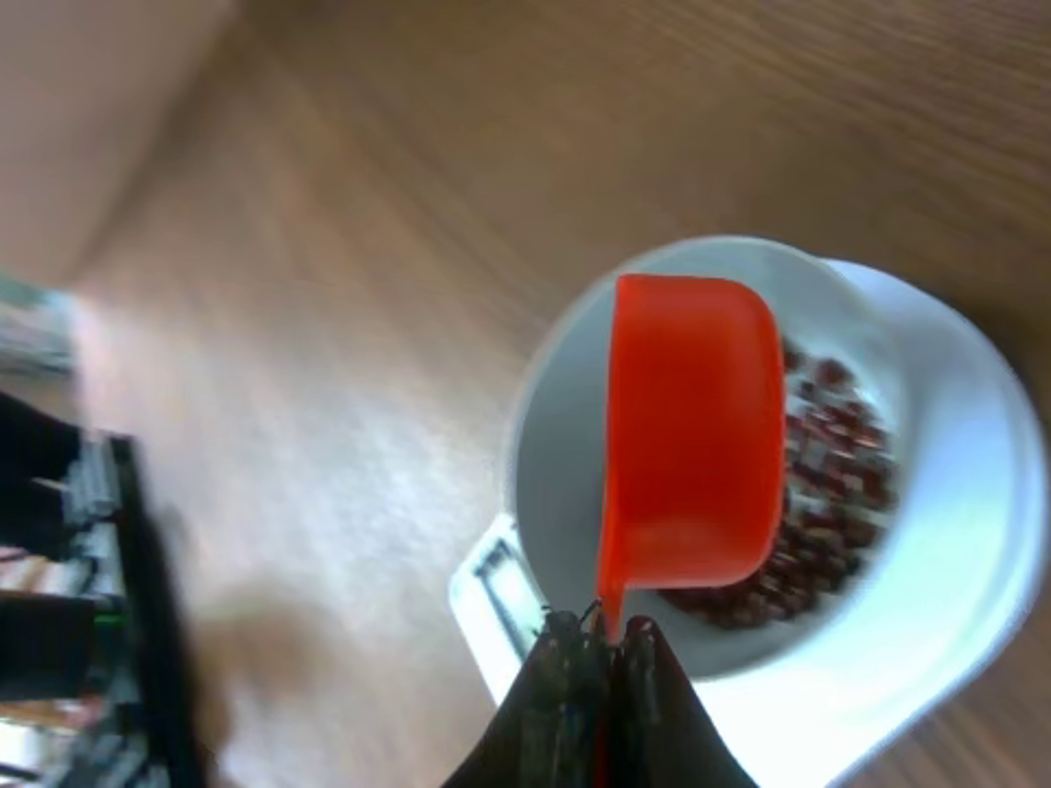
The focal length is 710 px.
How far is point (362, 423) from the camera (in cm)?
41.8
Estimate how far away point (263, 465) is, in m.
0.469
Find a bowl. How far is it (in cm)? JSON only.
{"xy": [826, 318], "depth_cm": 20.5}
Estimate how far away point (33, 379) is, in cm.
207.9
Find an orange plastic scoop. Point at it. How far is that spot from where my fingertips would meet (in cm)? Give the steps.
Where the fingertips would meet: at (612, 653), depth: about 9.5 cm
Orange plastic scoop: at (695, 430), depth: about 11.4 cm
Ahead = object depth - fingertip depth = 11.4 - 9.5 = 1.9 cm
Right of the fingertips: about 1.3 cm
Down from the fingertips: about -2.9 cm
Distance = sqrt(ahead^2 + right^2 + down^2) = sqrt(1.9^2 + 1.3^2 + (-2.9)^2) = 3.7 cm
